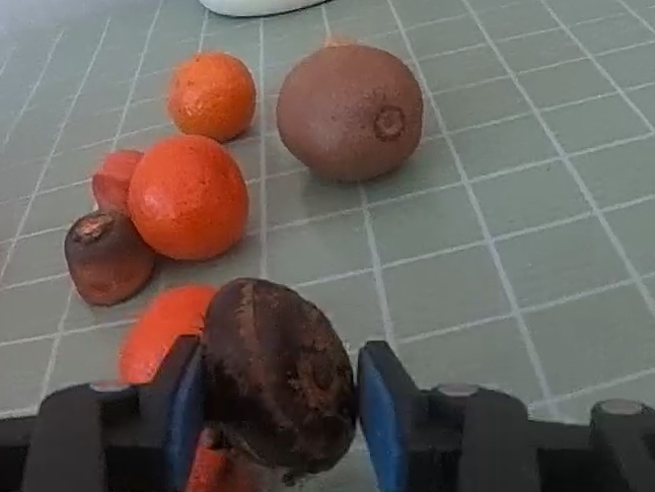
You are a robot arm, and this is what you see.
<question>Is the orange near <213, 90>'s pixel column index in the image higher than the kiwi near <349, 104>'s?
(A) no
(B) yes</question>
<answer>A</answer>
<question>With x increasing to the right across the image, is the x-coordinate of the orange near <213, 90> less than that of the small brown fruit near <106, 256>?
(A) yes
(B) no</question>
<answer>B</answer>
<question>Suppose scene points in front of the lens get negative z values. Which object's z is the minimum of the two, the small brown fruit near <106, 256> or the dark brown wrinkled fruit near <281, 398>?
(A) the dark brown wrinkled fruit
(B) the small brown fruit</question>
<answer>B</answer>
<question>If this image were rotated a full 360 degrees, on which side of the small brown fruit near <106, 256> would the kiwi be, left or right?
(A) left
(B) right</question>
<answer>B</answer>
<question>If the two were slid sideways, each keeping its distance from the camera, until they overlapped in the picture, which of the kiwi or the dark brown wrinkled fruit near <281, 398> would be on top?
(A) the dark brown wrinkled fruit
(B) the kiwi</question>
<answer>A</answer>
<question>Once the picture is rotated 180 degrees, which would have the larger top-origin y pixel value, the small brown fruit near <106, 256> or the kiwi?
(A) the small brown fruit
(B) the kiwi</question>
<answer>B</answer>
